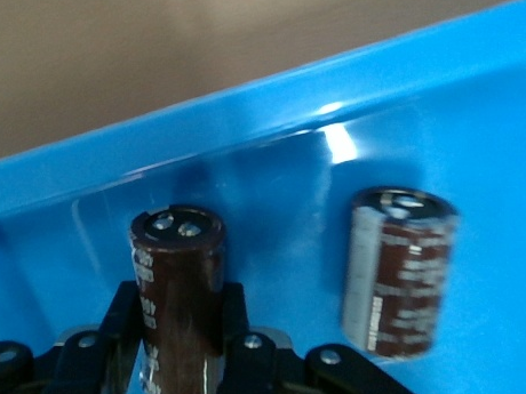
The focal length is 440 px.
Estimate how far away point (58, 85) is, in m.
0.14
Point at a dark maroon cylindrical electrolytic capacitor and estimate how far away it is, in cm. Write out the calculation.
Pixel: (177, 246)
Edge pixels: (142, 307), (221, 307)
Apparent size = 221 − 142 = 79 px
True size ≈ 2.4 cm
Distance = focal length × true size ÷ apparent size = 440 × 2.4 ÷ 79 = 13.4 cm
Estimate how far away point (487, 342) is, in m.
0.16
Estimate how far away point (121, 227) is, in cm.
15.6
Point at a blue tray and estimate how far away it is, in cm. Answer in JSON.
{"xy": [7, 248], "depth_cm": 16.1}
